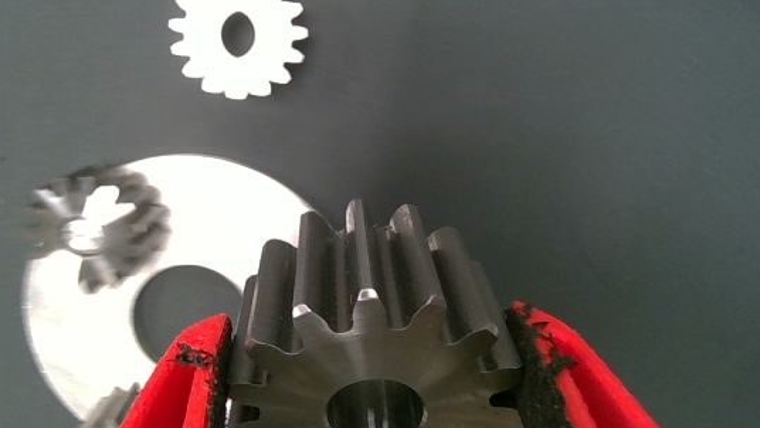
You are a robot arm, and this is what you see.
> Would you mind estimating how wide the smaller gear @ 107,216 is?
48 millimetres, roughly.
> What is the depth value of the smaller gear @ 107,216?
That's 201 millimetres.
